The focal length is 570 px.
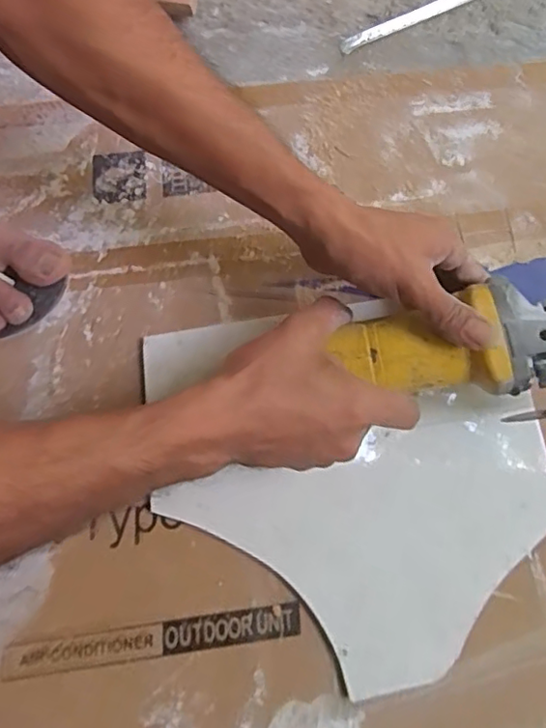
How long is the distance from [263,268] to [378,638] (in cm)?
27.1

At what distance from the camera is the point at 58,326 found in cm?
50.1

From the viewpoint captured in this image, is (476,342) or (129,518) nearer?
(476,342)

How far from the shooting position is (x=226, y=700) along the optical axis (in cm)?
48.7

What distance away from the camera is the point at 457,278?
402 millimetres

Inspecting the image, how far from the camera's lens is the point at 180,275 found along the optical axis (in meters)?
0.50

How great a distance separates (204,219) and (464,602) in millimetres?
347

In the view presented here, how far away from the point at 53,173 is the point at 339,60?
29.5 centimetres

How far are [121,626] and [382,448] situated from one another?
21.7 cm

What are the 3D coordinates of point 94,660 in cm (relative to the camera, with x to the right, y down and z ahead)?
(-11.6, 17.8, 49.2)

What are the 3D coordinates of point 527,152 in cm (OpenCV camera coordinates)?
(24.0, -19.9, 48.1)

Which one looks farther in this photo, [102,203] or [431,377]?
[102,203]

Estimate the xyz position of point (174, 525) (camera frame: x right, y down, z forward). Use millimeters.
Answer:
(-68, 99, 490)

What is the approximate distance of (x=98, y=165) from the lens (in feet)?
1.64

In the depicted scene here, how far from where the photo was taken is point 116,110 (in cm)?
31.7

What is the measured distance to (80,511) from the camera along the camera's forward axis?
0.36m

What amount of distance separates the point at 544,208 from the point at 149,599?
43.7 cm

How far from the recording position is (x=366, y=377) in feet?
1.31

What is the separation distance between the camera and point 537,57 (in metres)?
0.49

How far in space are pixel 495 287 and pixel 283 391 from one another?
159 millimetres
